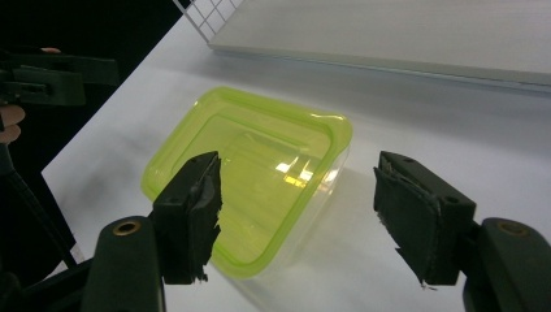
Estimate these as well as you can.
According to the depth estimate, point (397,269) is 16.1 centimetres from the camera.
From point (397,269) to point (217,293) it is 12.6 centimetres.
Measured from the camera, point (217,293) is 20.6 centimetres away.
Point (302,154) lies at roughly 22.9 centimetres from the camera.
